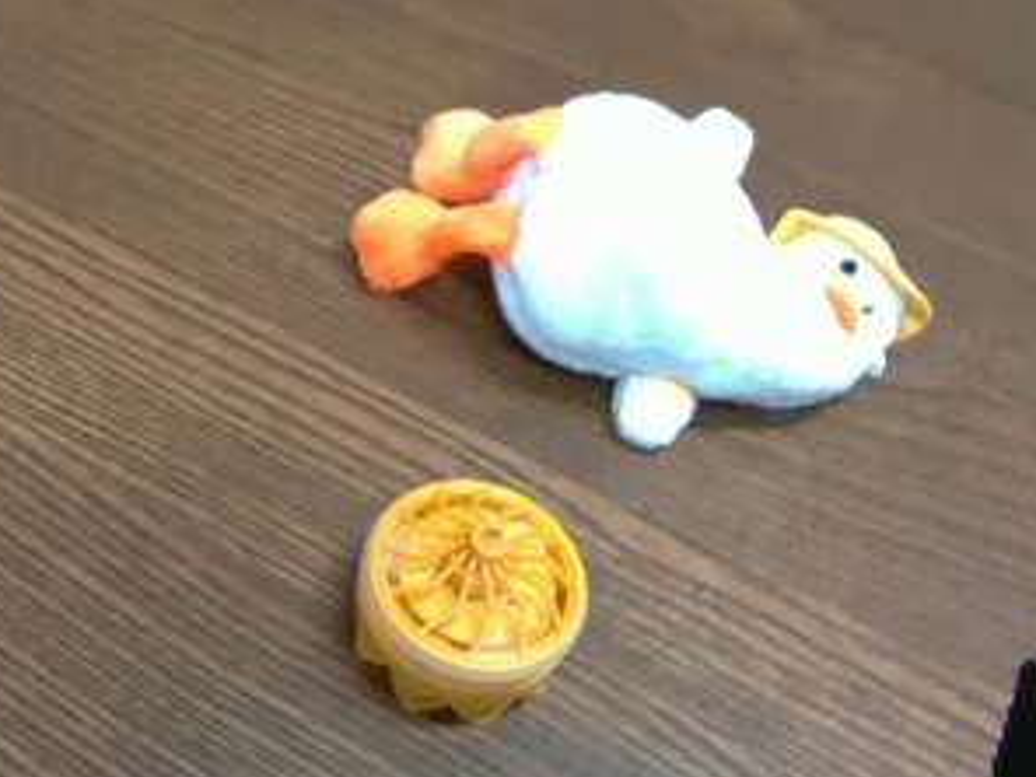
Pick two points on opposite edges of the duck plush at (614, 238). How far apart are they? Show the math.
True span ≈ 15.3 cm
Edge pixels: (426, 126), (859, 384)
Apparent span = sqrt((859 - 426)^2 + (384 - 126)^2) = 504 px
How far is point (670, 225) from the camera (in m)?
0.308
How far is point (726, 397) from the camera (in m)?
0.332
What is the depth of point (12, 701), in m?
0.231
